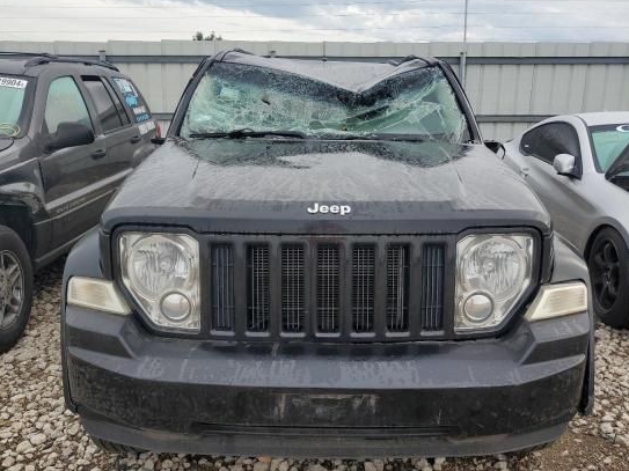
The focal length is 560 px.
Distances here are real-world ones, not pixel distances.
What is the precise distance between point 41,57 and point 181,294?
3.79 metres

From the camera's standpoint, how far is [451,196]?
2112 millimetres

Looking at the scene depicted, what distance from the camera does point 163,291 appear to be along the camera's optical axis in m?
2.04

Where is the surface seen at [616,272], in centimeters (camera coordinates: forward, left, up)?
(401, -219, -27)

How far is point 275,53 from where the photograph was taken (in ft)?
39.2

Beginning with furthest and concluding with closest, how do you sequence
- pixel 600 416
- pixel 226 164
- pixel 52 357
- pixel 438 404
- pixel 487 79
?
pixel 487 79, pixel 52 357, pixel 600 416, pixel 226 164, pixel 438 404

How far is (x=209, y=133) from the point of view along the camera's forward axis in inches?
125

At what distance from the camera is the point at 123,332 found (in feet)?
6.51

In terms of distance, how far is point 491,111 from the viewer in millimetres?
12019

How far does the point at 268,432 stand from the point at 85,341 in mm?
721

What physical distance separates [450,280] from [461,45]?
10.9 m

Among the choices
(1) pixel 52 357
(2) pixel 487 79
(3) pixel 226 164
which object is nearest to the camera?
(3) pixel 226 164

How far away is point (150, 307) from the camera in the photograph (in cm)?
206

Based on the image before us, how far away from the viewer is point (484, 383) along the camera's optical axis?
1859 millimetres

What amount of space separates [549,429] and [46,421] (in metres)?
2.43

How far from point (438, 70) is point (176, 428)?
2785mm

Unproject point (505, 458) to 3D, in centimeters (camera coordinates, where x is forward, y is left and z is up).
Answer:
(258, -88, -103)

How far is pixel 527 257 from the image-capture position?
6.68 feet

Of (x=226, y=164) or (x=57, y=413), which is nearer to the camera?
(x=226, y=164)

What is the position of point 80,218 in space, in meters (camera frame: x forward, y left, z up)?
(4.68, 1.93, 0.14)

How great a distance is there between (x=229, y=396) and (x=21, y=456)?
57.3 inches

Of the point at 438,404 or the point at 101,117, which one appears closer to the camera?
the point at 438,404

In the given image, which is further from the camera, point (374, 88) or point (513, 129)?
point (513, 129)
